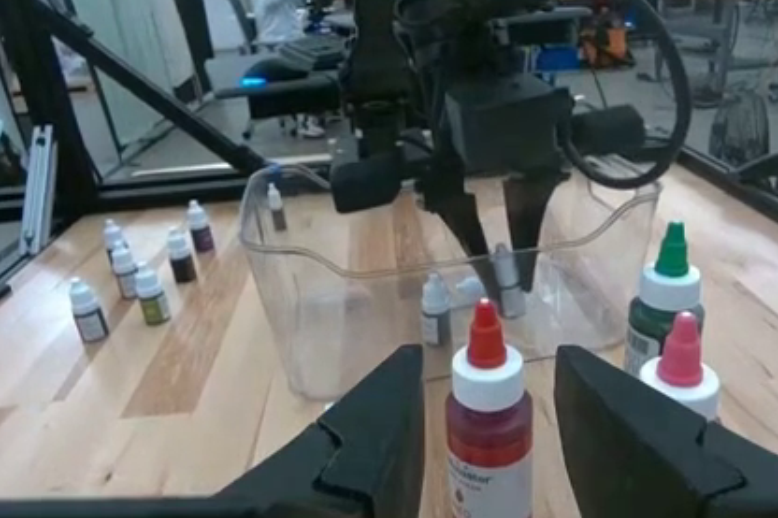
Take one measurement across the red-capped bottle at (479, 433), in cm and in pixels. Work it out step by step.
Actual size ≈ 3.2 cm
Endpoints: (447, 433), (532, 433)
Size in pixels = 532 - 447 = 85 px
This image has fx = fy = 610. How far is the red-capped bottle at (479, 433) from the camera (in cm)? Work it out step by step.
Depth = focal length · actual size / size in pixels = 610 · 3.2 / 85 = 23.0 cm
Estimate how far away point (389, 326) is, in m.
0.338
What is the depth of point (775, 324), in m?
0.416
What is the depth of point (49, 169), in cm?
64.2
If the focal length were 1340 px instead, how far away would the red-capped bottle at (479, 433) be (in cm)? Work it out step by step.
Depth = focal length · actual size / size in pixels = 1340 · 3.2 / 85 = 50.4 cm
